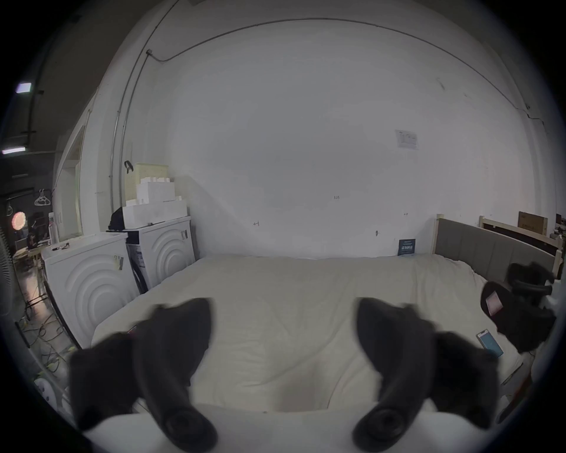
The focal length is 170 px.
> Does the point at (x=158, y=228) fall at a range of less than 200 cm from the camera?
Yes
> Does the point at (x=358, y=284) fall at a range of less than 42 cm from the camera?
No
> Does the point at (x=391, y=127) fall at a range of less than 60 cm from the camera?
No
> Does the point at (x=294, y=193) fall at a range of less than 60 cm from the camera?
No
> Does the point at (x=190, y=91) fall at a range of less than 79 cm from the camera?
No
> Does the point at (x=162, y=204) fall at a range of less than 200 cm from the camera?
Yes
